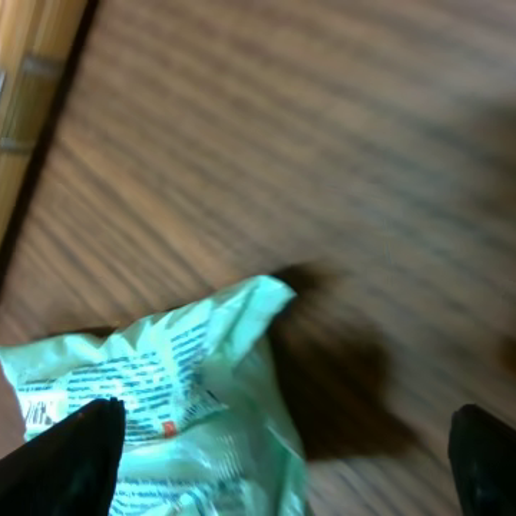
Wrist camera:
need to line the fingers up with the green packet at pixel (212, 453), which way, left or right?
left

